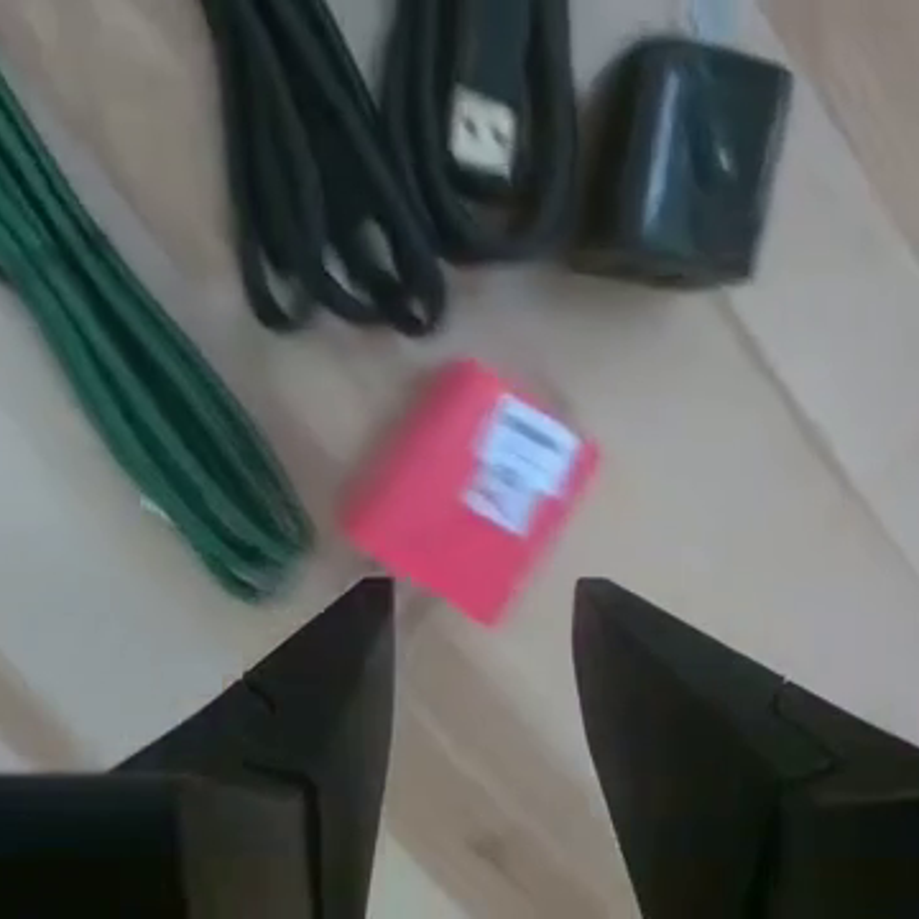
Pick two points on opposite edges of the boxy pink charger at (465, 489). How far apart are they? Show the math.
Real span ~ 3.7 cm
Opposite edges: (405, 578), (530, 397)
Span in pixels = sqrt((530 - 405)**2 + (578 - 397)**2) = 220 px
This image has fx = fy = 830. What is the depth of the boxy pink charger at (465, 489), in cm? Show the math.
Distance = focal length * real span / span in pixels = 830 * 3.7 / 220 = 14.0 cm
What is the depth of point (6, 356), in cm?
15.8
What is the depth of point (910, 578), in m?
0.200
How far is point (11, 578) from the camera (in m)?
0.162
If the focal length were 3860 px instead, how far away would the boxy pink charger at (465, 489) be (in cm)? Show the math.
Distance = focal length * real span / span in pixels = 3860 * 3.7 / 220 = 64.9 cm
